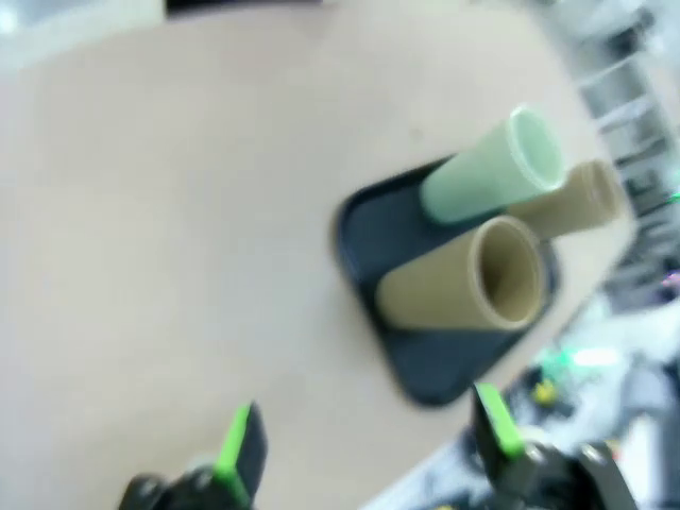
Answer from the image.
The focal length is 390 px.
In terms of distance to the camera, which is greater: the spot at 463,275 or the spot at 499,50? The spot at 499,50.
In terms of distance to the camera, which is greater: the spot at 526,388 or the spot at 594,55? The spot at 594,55.
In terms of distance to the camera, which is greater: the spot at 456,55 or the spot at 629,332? The spot at 629,332.
